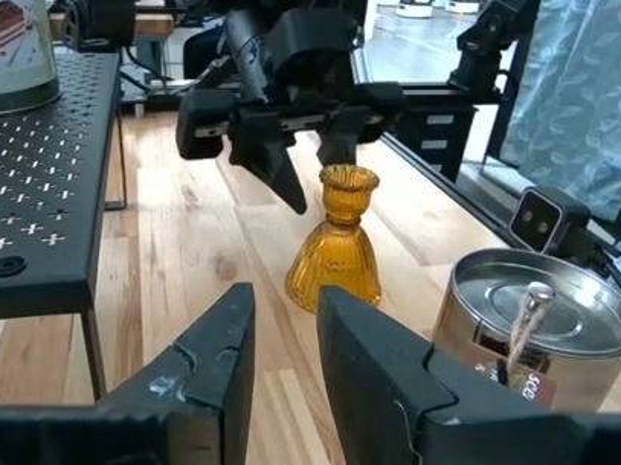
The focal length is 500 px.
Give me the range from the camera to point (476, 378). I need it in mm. ~69 mm.
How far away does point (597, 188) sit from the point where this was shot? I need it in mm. ~1781 mm.
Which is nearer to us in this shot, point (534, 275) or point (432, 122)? Point (534, 275).
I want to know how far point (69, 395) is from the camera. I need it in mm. ~260 mm.
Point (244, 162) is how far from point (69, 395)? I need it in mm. ~215 mm.
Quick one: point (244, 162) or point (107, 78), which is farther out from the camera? Point (244, 162).
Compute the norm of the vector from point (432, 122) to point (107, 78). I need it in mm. ~581 mm.
